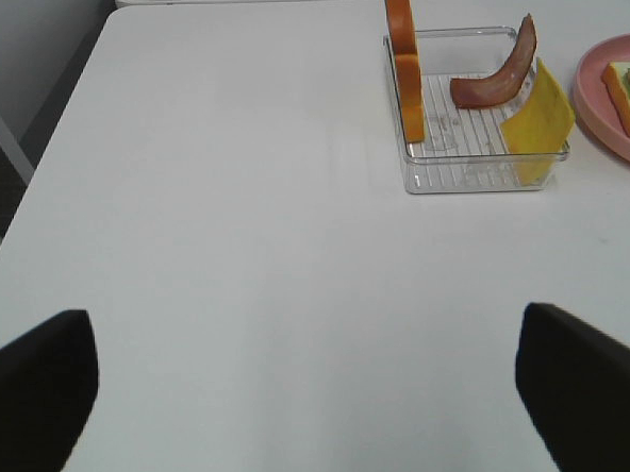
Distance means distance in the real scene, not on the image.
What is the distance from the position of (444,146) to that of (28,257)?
0.383 m

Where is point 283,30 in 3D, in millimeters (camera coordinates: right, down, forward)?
(-39, -254, 636)

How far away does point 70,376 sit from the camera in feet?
0.356

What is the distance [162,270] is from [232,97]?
0.741ft

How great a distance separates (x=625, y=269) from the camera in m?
0.418

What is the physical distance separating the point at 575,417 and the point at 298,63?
54.8 cm

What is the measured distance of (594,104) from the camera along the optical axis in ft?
1.730

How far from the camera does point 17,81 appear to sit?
1.948 ft

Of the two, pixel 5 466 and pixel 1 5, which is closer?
pixel 5 466

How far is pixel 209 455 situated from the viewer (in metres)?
0.340

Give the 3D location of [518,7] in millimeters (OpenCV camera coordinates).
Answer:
(254, -285, 650)

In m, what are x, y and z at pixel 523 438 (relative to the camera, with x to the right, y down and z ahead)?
(0.130, 0.126, 0.342)

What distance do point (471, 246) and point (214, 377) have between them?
22.7 centimetres

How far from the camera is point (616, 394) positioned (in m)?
0.090

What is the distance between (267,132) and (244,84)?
0.277 ft

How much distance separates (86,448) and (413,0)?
61.3 centimetres

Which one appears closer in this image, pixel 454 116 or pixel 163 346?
pixel 163 346

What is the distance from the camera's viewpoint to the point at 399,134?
50.6cm

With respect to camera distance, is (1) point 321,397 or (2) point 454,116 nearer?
(1) point 321,397

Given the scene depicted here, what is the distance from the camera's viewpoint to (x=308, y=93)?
561 millimetres

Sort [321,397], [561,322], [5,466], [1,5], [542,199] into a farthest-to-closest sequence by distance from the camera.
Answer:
1. [1,5]
2. [542,199]
3. [321,397]
4. [561,322]
5. [5,466]

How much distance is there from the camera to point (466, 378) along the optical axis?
36.6 cm

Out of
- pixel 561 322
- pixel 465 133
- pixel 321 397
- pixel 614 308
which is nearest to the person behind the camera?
pixel 561 322
